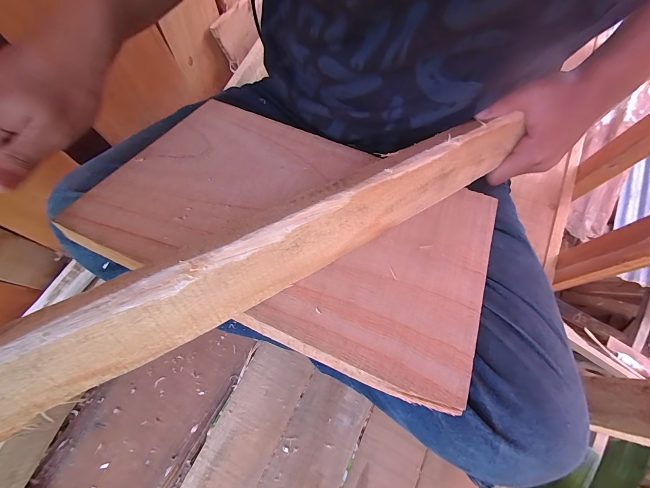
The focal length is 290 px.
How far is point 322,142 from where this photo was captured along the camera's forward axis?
30.5cm

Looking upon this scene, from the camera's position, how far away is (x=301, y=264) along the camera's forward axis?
0.659ft

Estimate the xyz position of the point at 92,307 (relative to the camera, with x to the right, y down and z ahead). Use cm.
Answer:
(-11.7, 3.2, 14.6)

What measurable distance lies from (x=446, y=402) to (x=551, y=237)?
470 millimetres

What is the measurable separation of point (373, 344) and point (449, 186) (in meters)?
0.157

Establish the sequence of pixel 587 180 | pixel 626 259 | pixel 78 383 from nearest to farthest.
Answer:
1. pixel 78 383
2. pixel 626 259
3. pixel 587 180

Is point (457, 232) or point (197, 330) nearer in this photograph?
point (197, 330)

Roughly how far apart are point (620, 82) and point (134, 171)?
0.445m

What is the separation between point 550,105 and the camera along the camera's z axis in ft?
0.870

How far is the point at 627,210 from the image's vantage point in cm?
133.8

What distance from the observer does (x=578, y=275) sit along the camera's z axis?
1.425ft

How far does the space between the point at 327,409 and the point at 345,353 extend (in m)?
0.263

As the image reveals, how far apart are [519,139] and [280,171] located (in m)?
0.237

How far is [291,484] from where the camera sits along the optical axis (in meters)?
0.362

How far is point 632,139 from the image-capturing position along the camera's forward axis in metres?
0.439

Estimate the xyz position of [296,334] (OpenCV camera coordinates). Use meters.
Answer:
(-0.019, 0.059, 0.190)

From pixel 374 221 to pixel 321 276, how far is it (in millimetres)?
60

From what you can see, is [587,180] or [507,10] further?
[587,180]

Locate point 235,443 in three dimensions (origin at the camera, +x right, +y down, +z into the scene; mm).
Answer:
(-117, 261, 380)

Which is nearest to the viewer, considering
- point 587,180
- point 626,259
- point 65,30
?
point 65,30

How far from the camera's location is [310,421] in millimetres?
390

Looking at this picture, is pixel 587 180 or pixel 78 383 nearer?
pixel 78 383

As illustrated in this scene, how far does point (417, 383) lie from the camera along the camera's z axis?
0.178 metres
